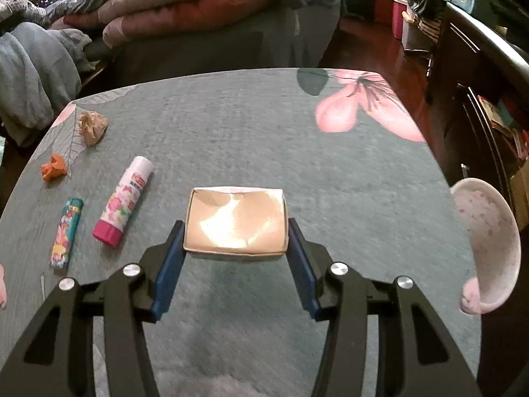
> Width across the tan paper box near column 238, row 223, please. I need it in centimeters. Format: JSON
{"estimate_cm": 5}
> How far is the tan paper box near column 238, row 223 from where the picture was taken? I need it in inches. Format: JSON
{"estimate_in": 4}
